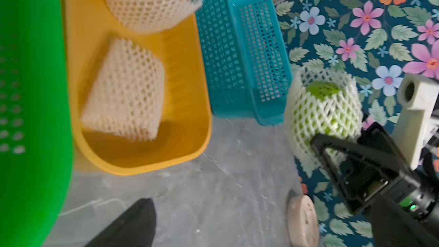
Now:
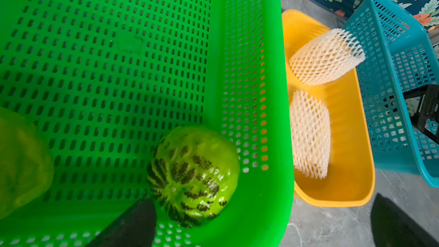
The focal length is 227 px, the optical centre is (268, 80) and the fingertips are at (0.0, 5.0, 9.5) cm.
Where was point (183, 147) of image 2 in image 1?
out of view
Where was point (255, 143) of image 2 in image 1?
[3, 117]
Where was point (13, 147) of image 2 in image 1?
out of view
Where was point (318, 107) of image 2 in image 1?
[146, 60]
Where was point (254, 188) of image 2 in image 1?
[2, 182]
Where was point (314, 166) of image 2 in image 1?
[143, 129]
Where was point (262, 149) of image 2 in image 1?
[14, 123]
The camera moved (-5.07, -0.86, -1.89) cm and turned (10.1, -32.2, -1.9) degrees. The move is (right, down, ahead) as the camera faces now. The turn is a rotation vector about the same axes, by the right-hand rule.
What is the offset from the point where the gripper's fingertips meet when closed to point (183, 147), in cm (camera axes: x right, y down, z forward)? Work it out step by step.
In image 1: out of view, so can't triangulate
Estimated depth ≈ 17.2 cm
Right of the camera ≈ -6.4 cm
Down from the camera ≈ 4.7 cm
Offset = (right, down, depth) - fingertips = (-6.4, 4.7, 17.2) - (0.0, 5.0, 9.5) = (-6.4, -0.3, 7.7) cm
If I closed now, would that point be between the fingertips? no
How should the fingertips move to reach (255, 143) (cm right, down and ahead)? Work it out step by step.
In image 1: (3, 117)
Lens distortion: small
Without the rotation = (3, 117) rotated by (-10.1, 32.2, 1.9) degrees = (193, 136)
Parallax in x = 193 - 255 = -62 px
Pixels from centre = 193 - 268 = -75 px
Depth = (focal length · move right - pixels from centre · move ahead) / parallax = (227 · (-5.07) - (-75) · (-1.89)) / (-62) = (-1150.89 - 141.75) / (-62) = -1292.64 / (-62) = 20.8 cm
Right of the camera ≈ -1.2 cm
Down from the camera ≈ 5.4 cm
Offset = (right, down, depth) - fingertips = (-1.2, 5.4, 20.8) - (0.0, 5.0, 9.5) = (-1.2, 0.4, 11.3) cm
If I closed now, would that point be between the fingertips? no
